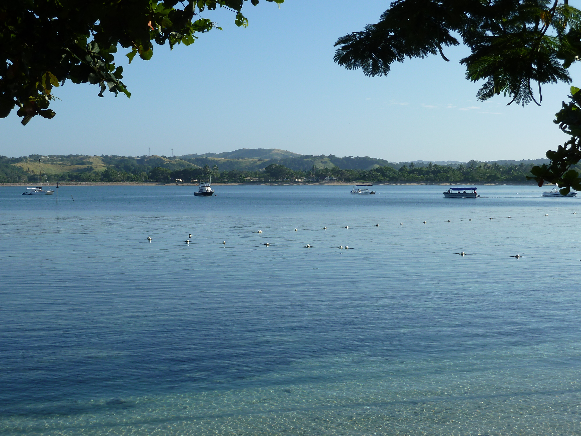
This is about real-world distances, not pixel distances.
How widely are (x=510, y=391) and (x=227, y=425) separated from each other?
5.24 metres

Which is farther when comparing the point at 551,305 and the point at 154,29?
the point at 551,305

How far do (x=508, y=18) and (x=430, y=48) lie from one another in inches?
35.7

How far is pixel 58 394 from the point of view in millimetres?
9805

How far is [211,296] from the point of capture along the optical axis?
1812cm

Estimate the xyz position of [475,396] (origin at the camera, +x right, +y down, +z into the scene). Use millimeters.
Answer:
(3360, 3231, 9703)

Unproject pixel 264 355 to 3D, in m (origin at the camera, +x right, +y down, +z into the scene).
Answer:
(-0.58, 3.04, 11.82)

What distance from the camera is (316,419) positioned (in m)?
8.91

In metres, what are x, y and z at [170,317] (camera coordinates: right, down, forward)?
(-3.35, 2.80, 15.01)

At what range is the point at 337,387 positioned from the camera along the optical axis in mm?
10109

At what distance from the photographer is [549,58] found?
624cm

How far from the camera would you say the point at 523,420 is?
29.0ft

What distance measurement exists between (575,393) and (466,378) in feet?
6.22

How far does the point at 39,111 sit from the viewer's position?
604 cm

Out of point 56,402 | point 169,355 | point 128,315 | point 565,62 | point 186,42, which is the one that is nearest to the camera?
point 565,62

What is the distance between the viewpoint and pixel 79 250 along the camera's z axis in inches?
1203

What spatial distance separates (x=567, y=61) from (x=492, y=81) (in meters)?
1.39

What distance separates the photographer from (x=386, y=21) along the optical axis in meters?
6.13

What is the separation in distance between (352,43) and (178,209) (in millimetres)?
74952

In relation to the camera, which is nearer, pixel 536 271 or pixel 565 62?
pixel 565 62

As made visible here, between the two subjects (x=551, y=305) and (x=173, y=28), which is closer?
(x=173, y=28)

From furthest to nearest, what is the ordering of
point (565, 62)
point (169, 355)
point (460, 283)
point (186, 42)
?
point (460, 283) → point (169, 355) → point (186, 42) → point (565, 62)

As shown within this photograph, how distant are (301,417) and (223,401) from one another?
1.53 meters
